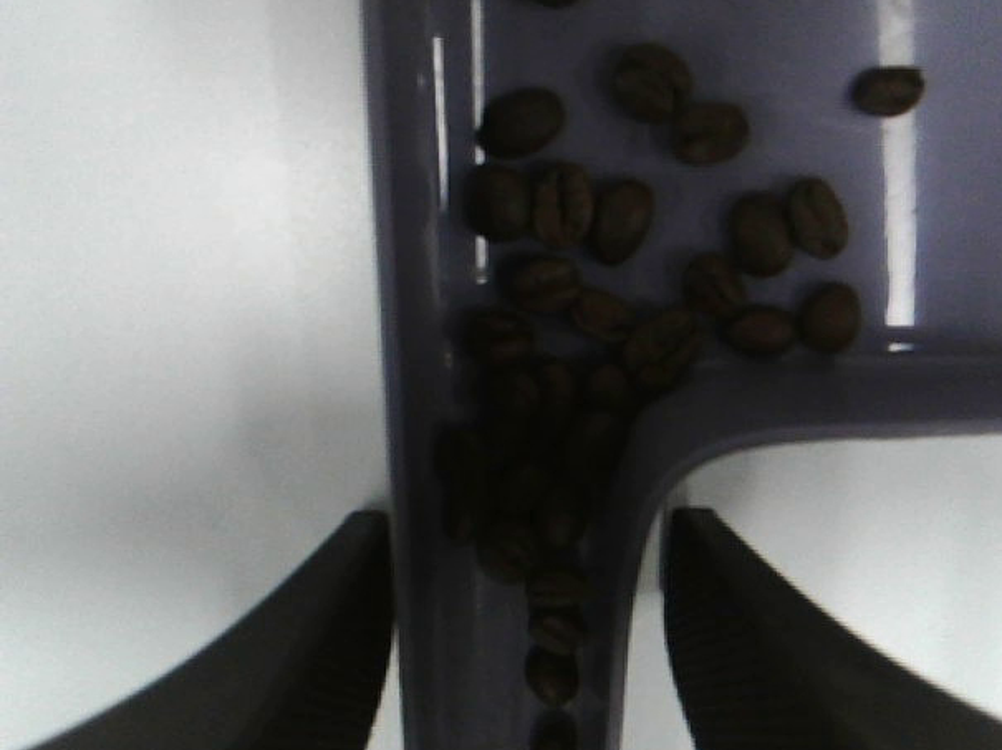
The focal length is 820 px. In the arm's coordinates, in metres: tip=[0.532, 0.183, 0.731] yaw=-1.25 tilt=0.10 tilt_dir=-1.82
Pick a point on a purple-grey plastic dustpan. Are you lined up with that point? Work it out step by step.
Purple-grey plastic dustpan: pixel (994, 192)
Going straight down, the gripper lands at: (526, 569)
Gap right in the image ≈ 0.062 m
Gap up in the image ≈ 0.054 m
Image right, in the arm's axes = (cos(yaw), sin(yaw)) = (cos(-1.25), sin(-1.25)) = (0.315, -0.949)
Image up, in the arm's axes = (-sin(yaw), cos(yaw)) = (0.949, 0.315)
Move = gap right * image right + gap up * image up = 0.062 * (0.315, -0.949) + 0.054 * (0.949, 0.315) = (0.071, -0.042) m
New position = tip + move = (0.532, 0.183) + (0.071, -0.042) = (0.603, 0.141) m
Distance to move = sqrt(0.071^2 + (-0.042)^2) = 0.082 m
Lined up (within 0.02 m)? 0.082 >= 0.02, so no
